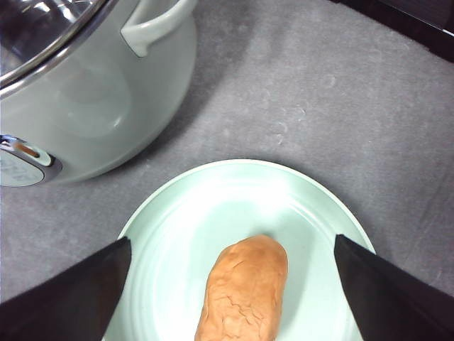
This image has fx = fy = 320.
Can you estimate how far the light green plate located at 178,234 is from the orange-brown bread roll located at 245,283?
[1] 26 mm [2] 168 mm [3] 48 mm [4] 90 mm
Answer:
4
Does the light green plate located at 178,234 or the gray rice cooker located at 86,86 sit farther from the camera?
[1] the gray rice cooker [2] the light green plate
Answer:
2
